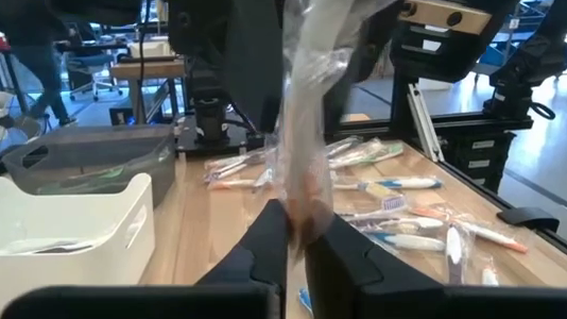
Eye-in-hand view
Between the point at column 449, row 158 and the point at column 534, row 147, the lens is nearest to the point at column 449, row 158.
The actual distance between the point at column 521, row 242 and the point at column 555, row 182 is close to 98.2 inches.
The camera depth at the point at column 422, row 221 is 15.9 inches.
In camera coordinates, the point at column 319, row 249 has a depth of 3.2 inches.
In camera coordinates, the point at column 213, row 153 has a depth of 24.1 inches.
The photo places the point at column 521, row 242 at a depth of 14.9 inches.
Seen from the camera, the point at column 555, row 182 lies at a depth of 92.0 inches.
